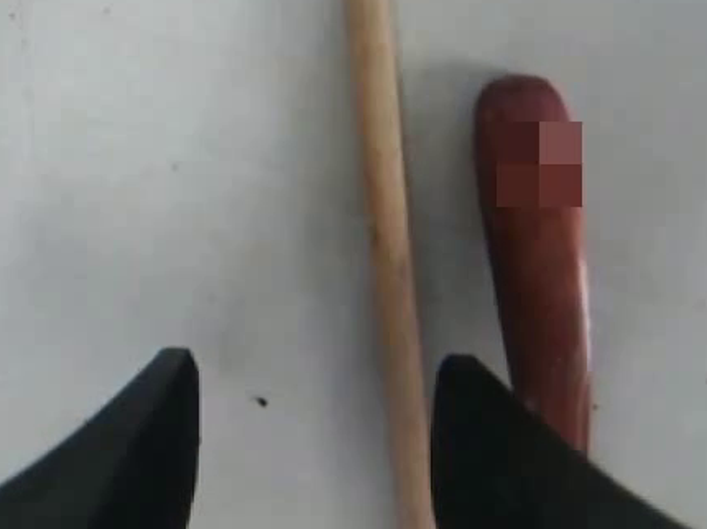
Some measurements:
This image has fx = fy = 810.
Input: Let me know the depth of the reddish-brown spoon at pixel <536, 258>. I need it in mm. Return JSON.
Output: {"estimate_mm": 135}
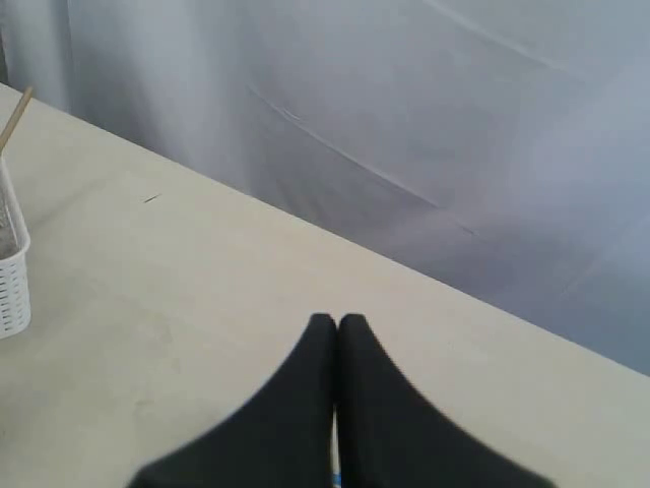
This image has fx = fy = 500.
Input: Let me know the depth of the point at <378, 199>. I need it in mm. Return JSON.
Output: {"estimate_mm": 887}
